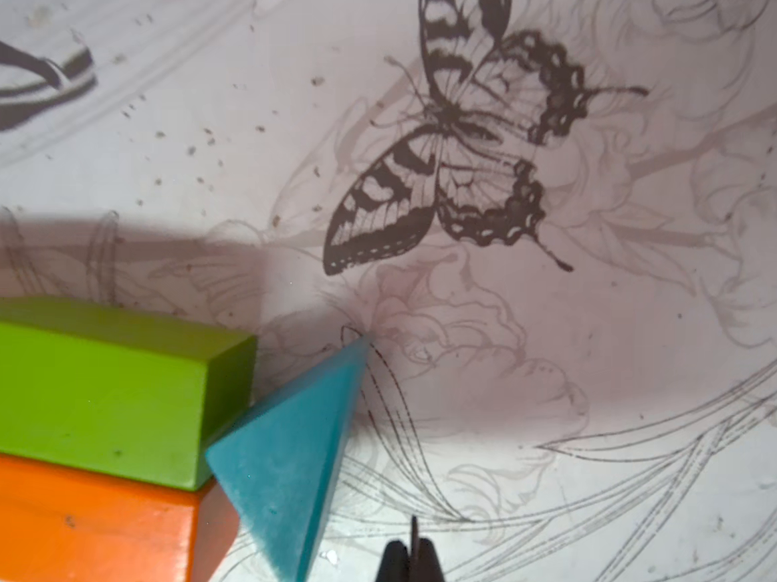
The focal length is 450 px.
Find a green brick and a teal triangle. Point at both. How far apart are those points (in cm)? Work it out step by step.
Green brick: at (77, 383), depth ≈ 10.0 cm
Teal triangle: at (273, 462), depth ≈ 10.2 cm
Difference in the image plane ≈ 4.6 cm
Depth difference = 10.2 - 10.0 = 0.2 cm
Distance = sqrt(difference in the image plane^2 + depth difference^2) = sqrt(4.6^2 + 0.2^2) = 4.6 cm
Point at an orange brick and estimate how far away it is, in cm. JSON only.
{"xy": [122, 542], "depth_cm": 10.4}
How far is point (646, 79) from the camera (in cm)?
11.6
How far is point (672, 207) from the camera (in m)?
0.119
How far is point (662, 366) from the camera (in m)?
0.125
